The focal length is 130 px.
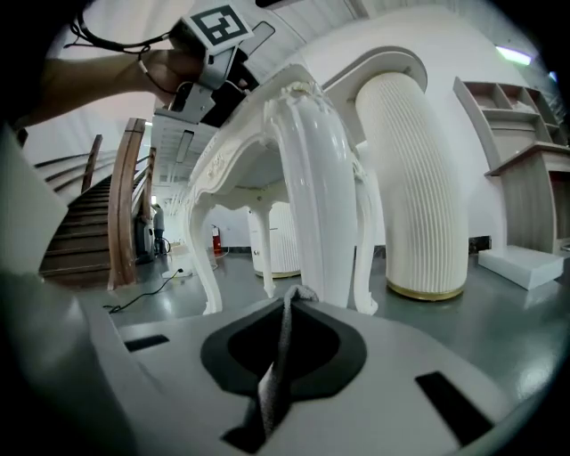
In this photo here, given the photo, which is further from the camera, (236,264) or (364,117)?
(236,264)

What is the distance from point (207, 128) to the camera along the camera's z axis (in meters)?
2.305

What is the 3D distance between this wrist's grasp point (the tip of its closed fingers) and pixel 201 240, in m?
0.275

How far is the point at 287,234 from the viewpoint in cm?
66.7

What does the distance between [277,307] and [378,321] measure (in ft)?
0.223

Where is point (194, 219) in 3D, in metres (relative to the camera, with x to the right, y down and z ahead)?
(-0.219, -0.026, 0.282)

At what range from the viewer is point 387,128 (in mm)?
283

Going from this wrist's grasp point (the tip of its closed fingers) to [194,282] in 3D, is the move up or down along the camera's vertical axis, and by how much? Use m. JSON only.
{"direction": "down", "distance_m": 0.266}

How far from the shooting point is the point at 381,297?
0.341 metres

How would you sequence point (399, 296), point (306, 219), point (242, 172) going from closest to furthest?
1. point (306, 219)
2. point (242, 172)
3. point (399, 296)

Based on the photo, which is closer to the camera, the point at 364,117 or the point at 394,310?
the point at 394,310

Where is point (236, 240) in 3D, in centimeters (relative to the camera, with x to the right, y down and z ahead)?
(-76.2, 14.4, 195.4)

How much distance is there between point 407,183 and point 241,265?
1.168 m

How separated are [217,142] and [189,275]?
104.4 cm

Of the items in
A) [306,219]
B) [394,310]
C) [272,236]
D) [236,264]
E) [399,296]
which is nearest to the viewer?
[306,219]

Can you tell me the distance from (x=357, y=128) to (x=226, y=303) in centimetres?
102.2

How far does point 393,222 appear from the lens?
340mm

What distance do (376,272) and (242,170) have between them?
26.58 inches

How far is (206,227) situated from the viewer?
2.952m

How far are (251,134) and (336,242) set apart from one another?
0.471 ft

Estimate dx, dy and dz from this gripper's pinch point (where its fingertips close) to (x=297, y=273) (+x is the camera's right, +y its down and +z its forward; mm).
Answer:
(64, 172, 570)

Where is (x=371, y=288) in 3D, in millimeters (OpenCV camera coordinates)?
(310, 210, 420)

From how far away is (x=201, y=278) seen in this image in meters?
0.290

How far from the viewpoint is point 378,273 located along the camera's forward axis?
0.521 meters

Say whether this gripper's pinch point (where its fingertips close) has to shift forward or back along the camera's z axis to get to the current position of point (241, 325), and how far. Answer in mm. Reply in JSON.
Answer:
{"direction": "back", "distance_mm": 42}

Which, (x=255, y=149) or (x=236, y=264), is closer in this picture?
(x=255, y=149)

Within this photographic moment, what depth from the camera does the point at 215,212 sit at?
249.7 centimetres
